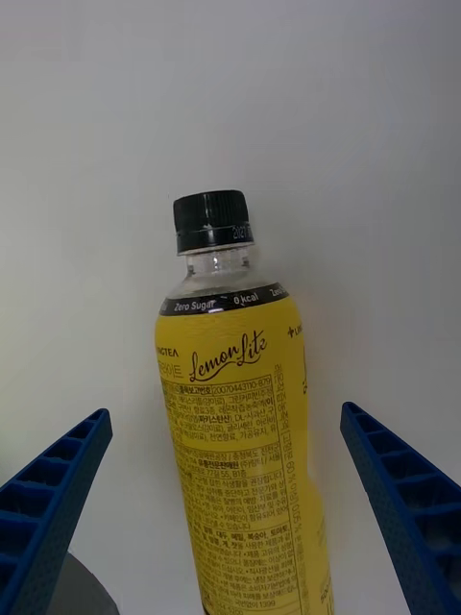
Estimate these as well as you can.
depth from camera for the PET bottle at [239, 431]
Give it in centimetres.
13.8 centimetres
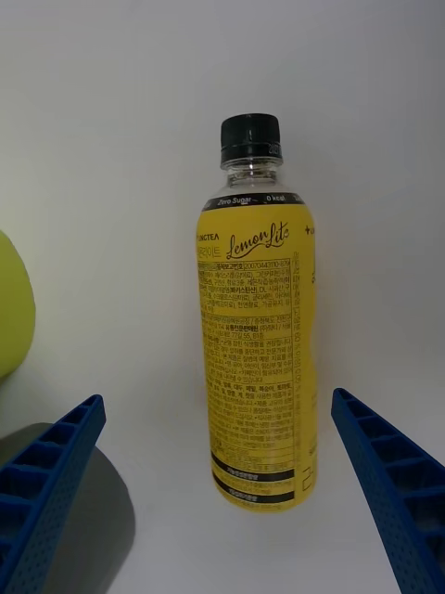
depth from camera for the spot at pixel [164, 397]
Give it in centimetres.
27.9 centimetres
